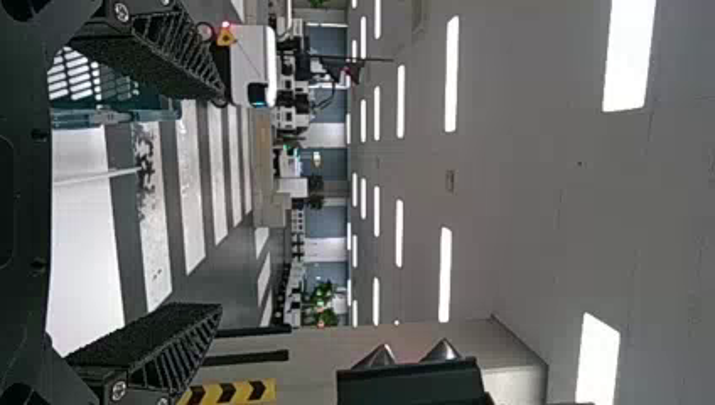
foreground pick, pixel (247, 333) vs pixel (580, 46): pixel (580, 46)
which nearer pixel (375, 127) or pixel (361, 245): pixel (375, 127)
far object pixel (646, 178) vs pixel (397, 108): pixel (397, 108)
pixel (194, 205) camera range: 3.29 m
